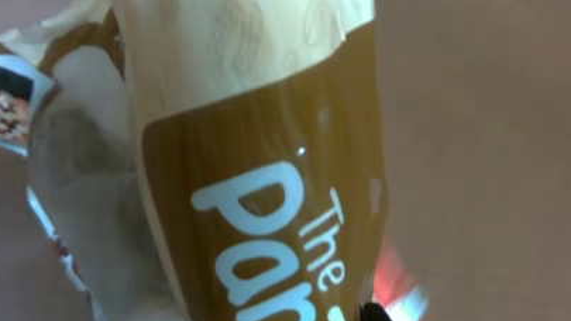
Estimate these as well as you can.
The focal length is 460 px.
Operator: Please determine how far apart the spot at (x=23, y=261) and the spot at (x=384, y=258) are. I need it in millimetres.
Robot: around 204mm
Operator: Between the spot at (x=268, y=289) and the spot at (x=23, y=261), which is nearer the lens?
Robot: the spot at (x=268, y=289)
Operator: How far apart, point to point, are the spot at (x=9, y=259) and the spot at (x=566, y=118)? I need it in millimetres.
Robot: around 443mm
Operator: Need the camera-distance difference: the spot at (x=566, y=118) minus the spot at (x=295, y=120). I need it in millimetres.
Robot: around 352mm
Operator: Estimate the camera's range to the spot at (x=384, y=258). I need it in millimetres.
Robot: around 297mm
